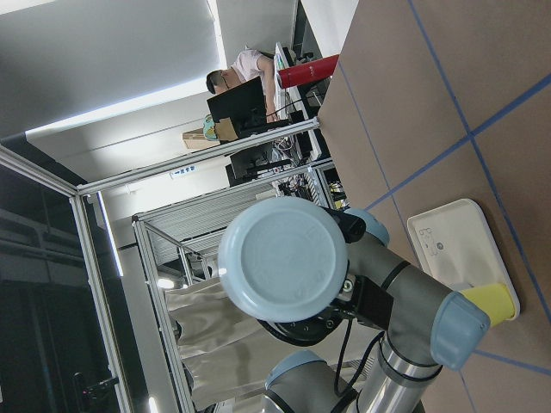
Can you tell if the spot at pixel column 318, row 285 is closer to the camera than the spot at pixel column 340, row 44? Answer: Yes.
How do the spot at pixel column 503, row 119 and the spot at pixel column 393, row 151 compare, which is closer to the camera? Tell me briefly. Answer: Closer: the spot at pixel column 503, row 119
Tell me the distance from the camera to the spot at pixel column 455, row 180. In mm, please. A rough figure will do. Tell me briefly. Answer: Depth: 726 millimeters.
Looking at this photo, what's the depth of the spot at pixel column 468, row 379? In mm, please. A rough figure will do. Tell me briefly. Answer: 921 millimeters.
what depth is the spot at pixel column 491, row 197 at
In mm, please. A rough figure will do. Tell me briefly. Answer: 646 millimeters.
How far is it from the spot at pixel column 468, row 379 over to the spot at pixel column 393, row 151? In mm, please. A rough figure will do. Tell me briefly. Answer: Around 561 millimeters.
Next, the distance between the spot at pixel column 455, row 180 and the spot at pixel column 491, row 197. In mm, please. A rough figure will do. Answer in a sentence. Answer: It comes to 90 millimeters.
